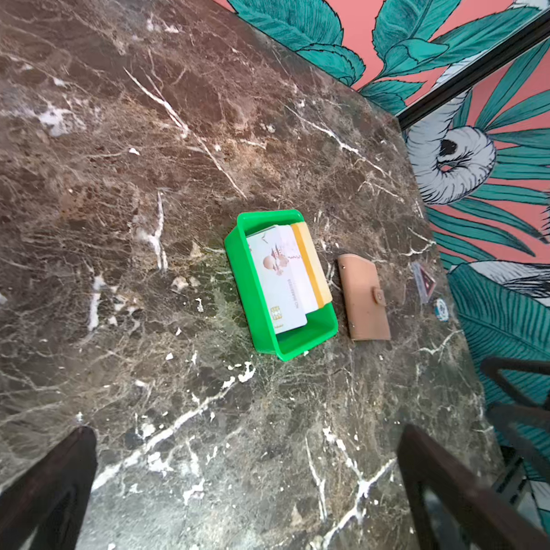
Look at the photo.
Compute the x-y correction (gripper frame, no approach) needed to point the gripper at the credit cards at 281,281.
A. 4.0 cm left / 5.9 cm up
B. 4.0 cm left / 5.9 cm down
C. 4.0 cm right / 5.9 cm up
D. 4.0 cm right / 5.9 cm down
D

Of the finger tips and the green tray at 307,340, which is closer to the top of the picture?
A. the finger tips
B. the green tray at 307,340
B

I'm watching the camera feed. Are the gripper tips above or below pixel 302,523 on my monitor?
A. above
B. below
A

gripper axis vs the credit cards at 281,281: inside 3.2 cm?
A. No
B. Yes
A

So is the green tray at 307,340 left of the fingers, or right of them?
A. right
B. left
A

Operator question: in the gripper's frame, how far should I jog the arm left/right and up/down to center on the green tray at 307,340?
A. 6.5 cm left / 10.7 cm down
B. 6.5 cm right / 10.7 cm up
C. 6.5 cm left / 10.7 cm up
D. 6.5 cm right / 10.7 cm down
D

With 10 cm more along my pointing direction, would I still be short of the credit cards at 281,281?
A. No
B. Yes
B

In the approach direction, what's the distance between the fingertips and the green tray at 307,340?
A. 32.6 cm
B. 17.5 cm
B

